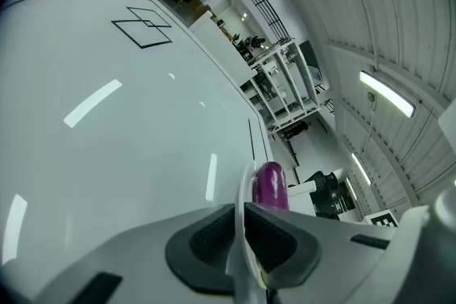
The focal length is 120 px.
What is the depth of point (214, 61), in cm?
30.4
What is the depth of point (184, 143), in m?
0.115
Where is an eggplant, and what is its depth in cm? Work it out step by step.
Position in the image: (270, 181)
Edge pixels: (255, 181), (287, 187)
Size in the image = sqrt((287 - 255)^2 + (187 - 181)^2) = 33 px
Real size: about 4.4 cm
Depth = focal length * real size / size in the image = 120 * 4.4 / 33 = 16.0 cm
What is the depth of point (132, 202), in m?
0.058
